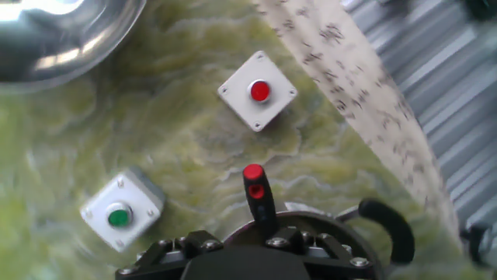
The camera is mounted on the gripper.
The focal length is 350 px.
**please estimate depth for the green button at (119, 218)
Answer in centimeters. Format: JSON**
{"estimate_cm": 42.5}

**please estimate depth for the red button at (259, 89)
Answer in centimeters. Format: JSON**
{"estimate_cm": 41.9}

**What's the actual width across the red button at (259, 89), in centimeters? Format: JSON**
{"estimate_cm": 2.3}

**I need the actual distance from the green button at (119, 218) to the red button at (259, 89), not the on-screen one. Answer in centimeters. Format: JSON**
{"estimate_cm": 22.9}

